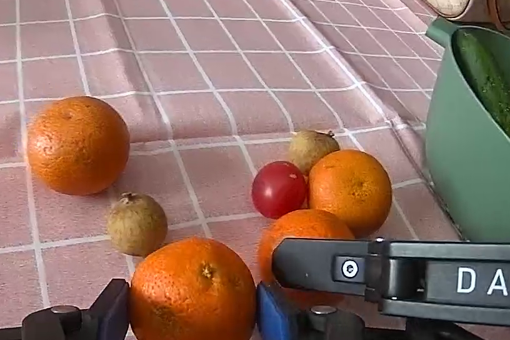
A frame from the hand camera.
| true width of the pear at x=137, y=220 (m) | 0.025 |
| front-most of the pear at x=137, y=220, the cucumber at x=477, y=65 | pear |
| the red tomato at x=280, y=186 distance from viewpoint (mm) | 213 |
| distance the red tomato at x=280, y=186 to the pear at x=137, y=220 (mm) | 69 |
